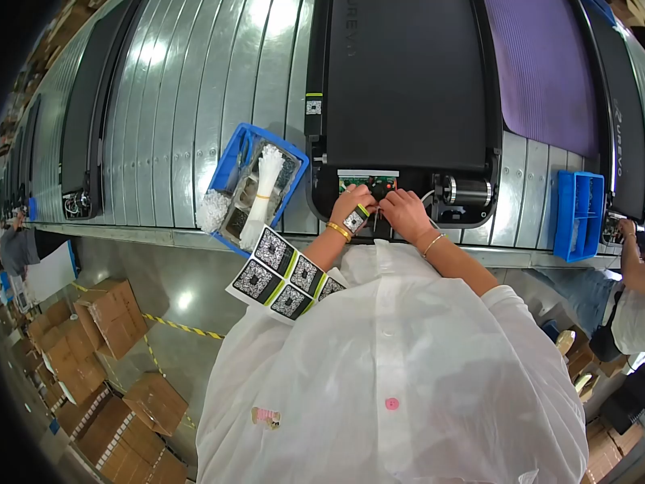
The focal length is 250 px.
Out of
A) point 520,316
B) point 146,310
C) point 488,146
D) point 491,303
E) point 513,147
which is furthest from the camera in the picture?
point 146,310

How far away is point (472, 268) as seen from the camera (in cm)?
37.1

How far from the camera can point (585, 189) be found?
0.44 meters

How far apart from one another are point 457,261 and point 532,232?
1.541 ft

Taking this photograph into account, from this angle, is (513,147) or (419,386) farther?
(513,147)

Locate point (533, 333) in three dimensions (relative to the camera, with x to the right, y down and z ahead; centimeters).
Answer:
(25.6, 11.6, 20.9)

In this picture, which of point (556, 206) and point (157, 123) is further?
point (157, 123)

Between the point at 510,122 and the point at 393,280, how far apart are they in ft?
1.84

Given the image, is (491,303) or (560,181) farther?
(560,181)

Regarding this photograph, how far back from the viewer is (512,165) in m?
0.54

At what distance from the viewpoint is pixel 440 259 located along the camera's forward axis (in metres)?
0.42

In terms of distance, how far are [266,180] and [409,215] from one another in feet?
1.05

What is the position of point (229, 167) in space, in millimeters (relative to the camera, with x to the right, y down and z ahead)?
(-248, -193, 602)

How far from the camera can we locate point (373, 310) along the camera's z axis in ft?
0.98

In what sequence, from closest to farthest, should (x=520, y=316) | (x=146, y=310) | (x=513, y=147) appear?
1. (x=520, y=316)
2. (x=513, y=147)
3. (x=146, y=310)

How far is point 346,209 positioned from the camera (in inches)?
19.41

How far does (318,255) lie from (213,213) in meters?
0.30

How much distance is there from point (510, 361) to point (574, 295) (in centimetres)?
94.3

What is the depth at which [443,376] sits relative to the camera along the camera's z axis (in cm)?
18.2

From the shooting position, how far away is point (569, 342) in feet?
3.75

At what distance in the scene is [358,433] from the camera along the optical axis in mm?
158

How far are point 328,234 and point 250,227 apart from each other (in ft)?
0.66

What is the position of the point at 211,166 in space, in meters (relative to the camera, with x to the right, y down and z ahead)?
(-0.339, -0.221, 0.671)
